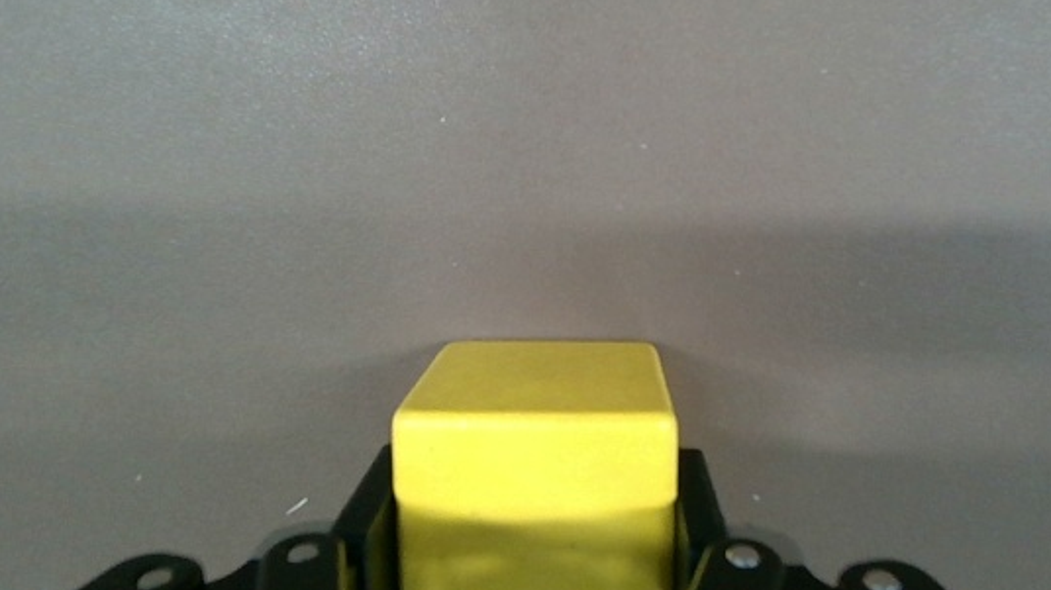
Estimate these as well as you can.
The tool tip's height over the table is 19 mm.
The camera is 177 mm above the table.
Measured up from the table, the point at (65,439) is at 0 mm.
